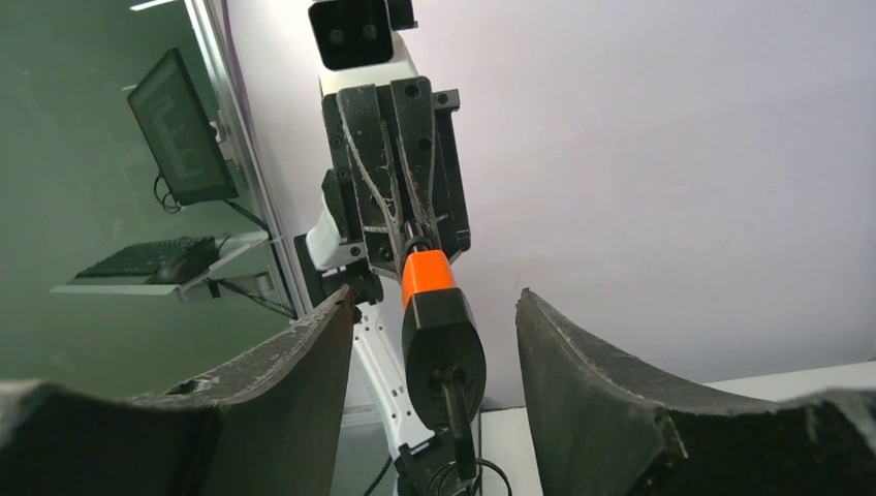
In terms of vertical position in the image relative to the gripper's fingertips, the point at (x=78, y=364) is further down.
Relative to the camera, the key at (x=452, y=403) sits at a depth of 0.13 m.
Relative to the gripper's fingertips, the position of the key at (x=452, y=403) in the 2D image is lower.
